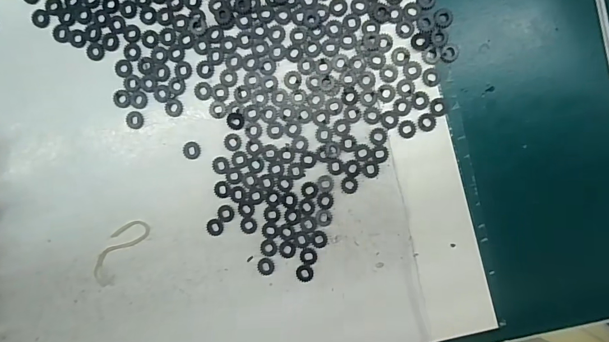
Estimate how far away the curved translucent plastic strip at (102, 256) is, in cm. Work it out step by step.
Opposite edges: (142, 220), (96, 280)
Real span ~ 4.7 cm
Span in pixels = sqrt((142 - 96)**2 + (280 - 220)**2) = 76 px
Focal length ~ 390 px
Depth = focal length * real span / span in pixels = 390 * 4.7 / 76 = 24.1 cm
